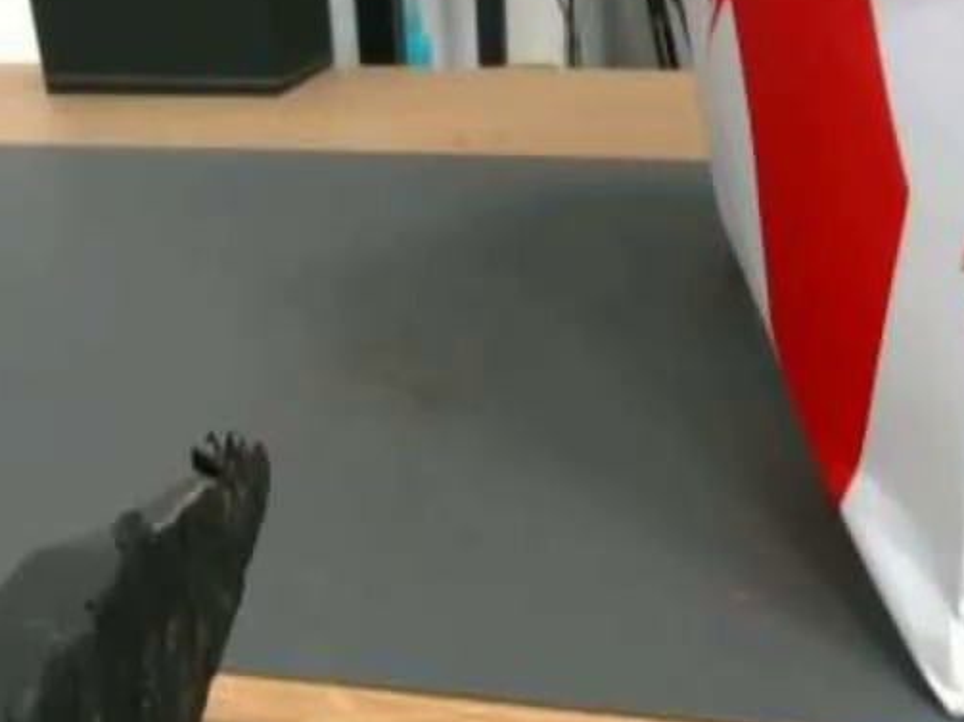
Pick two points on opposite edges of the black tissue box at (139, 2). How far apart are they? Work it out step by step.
True span ≈ 22.9 cm
Edge pixels: (31, 2), (328, 2)
Span in the image = 328 - 31 = 297 px
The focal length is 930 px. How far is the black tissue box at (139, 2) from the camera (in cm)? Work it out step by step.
Depth = focal length × true span / span in the image = 930 × 22.9 / 297 = 71.7 cm
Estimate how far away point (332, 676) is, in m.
0.24
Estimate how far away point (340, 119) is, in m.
0.67
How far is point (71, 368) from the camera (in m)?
0.36
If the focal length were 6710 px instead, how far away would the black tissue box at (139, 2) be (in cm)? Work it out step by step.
Depth = focal length × true span / span in the image = 6710 × 22.9 / 297 = 517.4 cm
